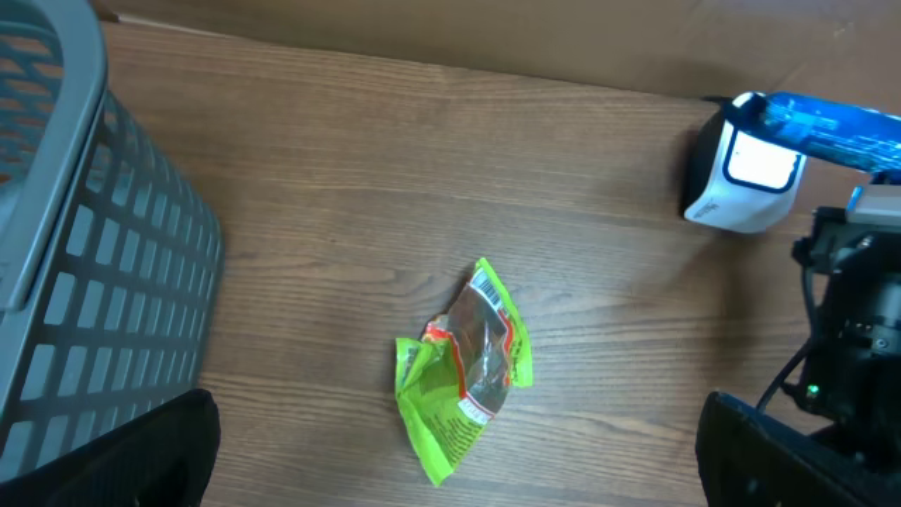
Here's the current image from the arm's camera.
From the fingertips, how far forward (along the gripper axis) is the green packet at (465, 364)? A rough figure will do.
251 mm
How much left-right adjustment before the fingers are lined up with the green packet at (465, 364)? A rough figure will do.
Right by 11 mm
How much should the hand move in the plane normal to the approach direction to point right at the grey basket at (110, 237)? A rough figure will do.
Left by 207 mm, then down by 39 mm
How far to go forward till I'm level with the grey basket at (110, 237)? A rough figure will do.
180 mm
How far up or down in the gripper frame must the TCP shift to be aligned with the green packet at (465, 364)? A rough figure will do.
Down by 193 mm
